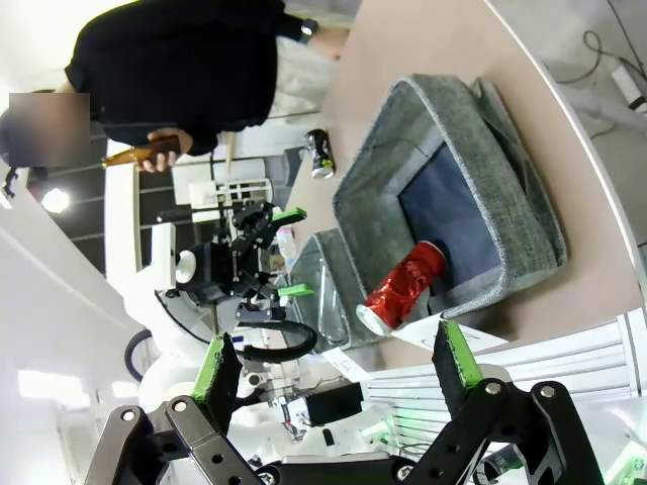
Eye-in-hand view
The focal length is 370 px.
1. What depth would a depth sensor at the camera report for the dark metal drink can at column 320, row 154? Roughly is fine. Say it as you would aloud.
thirty-two inches
